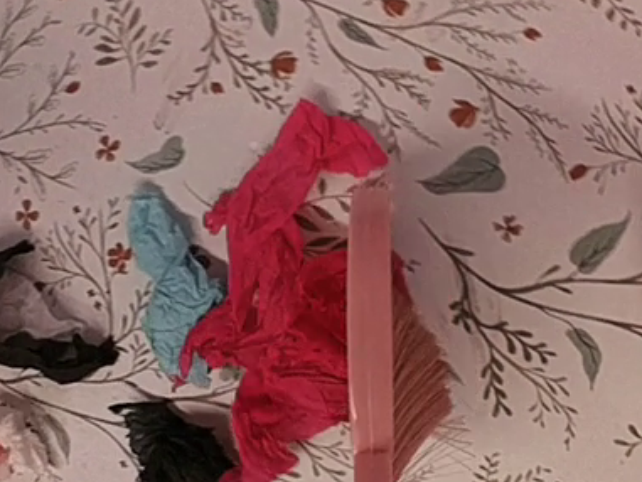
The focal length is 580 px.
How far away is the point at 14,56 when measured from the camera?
26.1 cm

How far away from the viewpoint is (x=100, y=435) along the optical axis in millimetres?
251

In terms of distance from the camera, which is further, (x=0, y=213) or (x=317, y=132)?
(x=0, y=213)

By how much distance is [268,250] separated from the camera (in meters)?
0.229

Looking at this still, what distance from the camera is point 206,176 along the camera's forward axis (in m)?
0.242

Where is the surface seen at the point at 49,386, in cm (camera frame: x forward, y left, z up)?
(25.6, 13.5, -6.8)

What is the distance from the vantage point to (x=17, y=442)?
10.21 inches

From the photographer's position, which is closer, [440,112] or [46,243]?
[440,112]

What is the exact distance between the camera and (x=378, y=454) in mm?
111

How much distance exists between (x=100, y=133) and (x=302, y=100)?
0.315ft

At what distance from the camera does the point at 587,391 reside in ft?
0.706

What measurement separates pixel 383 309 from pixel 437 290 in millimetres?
105

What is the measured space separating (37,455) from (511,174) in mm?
263

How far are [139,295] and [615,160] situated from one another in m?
0.212

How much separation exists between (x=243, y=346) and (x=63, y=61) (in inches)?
6.47

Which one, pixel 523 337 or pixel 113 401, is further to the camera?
pixel 113 401

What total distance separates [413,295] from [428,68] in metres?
0.093

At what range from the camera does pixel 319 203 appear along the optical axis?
0.767 feet

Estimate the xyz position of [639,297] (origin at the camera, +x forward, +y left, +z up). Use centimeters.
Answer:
(21.2, -13.1, -2.1)

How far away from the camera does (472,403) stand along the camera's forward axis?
22.3cm

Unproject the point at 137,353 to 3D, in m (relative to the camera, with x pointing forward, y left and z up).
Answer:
(0.247, 0.083, -0.049)
